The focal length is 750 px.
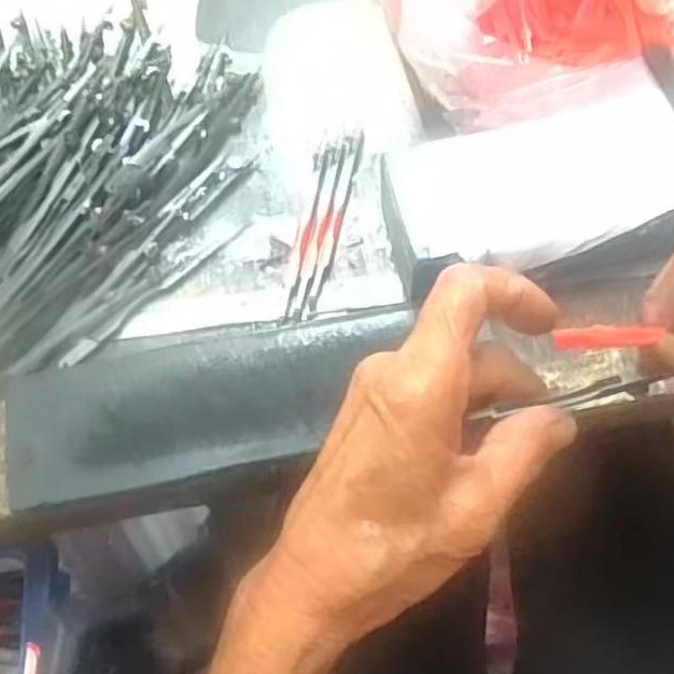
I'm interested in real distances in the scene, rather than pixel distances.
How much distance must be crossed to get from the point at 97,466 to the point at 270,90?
0.215m

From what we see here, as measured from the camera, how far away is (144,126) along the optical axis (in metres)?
0.375

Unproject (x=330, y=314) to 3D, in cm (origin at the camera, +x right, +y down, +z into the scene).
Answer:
(-0.3, -1.0, 34.2)

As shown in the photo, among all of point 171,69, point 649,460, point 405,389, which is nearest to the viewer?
point 405,389

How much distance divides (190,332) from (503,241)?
0.148 m

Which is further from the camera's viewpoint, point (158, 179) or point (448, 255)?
point (158, 179)

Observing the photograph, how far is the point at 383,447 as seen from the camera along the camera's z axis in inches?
8.24

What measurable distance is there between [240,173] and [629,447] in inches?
11.87

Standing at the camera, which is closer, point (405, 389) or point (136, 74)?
point (405, 389)

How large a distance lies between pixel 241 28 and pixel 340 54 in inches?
2.31

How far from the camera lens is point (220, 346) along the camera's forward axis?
1.085 feet

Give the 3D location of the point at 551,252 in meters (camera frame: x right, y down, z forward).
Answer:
(0.090, -0.036, 0.312)

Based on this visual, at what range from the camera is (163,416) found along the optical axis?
0.318 m

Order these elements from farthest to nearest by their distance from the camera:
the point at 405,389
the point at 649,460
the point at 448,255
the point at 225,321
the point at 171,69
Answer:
the point at 649,460 > the point at 171,69 > the point at 225,321 > the point at 448,255 > the point at 405,389

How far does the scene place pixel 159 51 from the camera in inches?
15.80

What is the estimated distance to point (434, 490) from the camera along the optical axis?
0.691 ft

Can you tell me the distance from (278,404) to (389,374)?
0.374ft

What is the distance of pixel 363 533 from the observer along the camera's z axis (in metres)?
0.210

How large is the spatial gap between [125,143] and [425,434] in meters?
0.237

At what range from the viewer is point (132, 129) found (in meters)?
0.370

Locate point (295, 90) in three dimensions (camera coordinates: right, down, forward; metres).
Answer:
(-0.022, -0.132, 0.400)

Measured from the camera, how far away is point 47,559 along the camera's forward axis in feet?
1.327

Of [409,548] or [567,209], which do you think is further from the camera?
[567,209]
